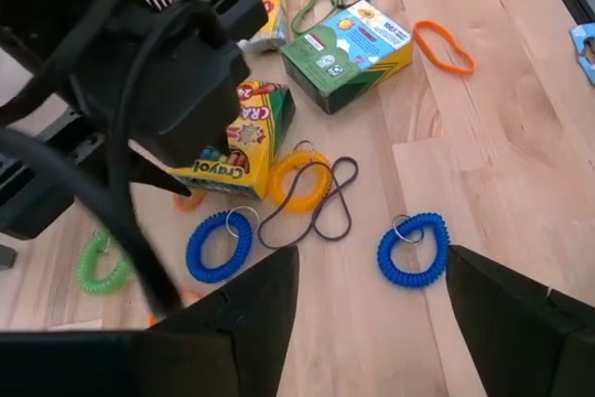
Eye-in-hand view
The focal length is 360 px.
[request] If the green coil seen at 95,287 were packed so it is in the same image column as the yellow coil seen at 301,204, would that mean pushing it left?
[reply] No.
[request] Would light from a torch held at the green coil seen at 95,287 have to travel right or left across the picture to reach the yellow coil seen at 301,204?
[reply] Right.
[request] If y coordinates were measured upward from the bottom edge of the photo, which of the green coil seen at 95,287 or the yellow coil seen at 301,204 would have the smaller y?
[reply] The green coil.
